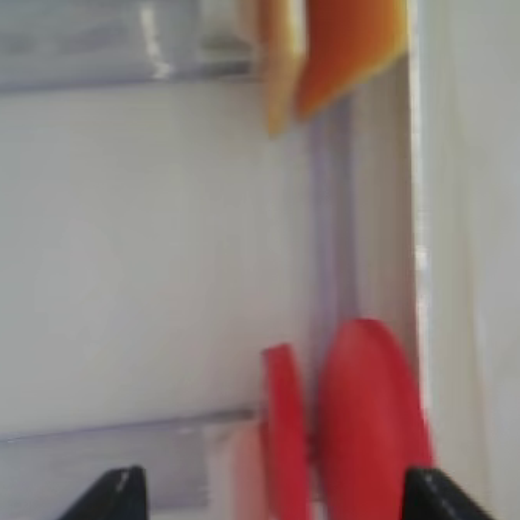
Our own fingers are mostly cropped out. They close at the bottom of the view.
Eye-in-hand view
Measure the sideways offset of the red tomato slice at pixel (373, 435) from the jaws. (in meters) 0.028 meters to the right, roughly.
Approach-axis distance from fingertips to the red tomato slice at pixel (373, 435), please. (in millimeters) Approximately 76 millimeters.
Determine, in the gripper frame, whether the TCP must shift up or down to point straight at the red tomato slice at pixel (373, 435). Shift down.
